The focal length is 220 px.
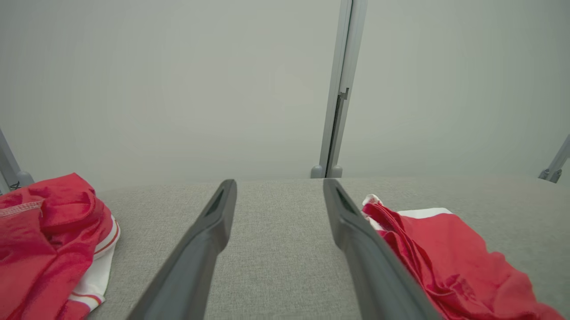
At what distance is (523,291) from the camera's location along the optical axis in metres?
0.178

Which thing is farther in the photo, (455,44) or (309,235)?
(455,44)

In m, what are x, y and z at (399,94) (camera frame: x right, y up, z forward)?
(0.362, 0.242, 0.690)

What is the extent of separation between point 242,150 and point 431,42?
65.9 centimetres

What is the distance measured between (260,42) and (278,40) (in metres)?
0.047

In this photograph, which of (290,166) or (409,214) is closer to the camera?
(409,214)

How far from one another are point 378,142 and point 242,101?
47.9 cm

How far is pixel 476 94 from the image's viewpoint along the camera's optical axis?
715 mm

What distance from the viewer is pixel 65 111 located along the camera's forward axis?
583 mm

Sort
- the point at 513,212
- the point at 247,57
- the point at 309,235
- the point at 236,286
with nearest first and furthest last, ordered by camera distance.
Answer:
1. the point at 236,286
2. the point at 309,235
3. the point at 513,212
4. the point at 247,57

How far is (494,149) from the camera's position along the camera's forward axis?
2.710 ft

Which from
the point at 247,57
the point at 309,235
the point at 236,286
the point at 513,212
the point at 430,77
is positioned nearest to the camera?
the point at 236,286

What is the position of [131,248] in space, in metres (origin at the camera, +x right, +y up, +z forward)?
(-0.186, -0.095, 0.257)

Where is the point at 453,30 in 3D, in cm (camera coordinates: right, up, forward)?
(49.2, 41.2, 61.5)

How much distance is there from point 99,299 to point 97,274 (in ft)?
0.111

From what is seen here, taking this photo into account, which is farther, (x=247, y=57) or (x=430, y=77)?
(x=430, y=77)

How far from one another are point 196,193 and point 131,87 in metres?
0.428

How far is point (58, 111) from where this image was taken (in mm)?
579

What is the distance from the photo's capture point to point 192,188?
39.4 centimetres

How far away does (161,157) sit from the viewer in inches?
26.95

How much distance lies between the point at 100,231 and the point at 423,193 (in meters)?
0.483

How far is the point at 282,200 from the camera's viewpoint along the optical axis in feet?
1.194

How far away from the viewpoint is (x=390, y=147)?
778 mm
